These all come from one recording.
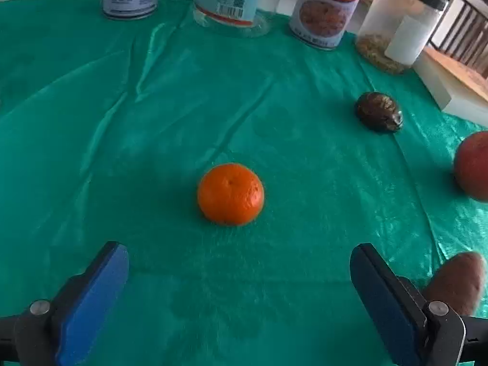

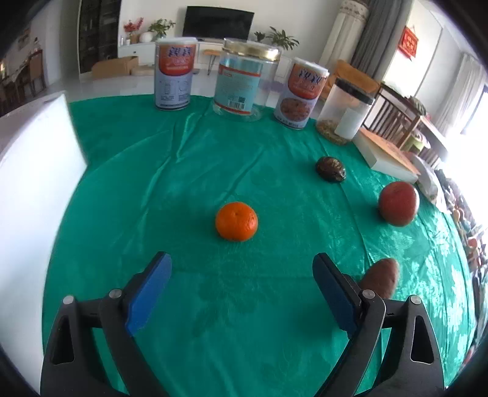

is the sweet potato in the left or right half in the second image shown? Right.
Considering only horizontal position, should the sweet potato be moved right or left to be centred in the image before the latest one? Left.
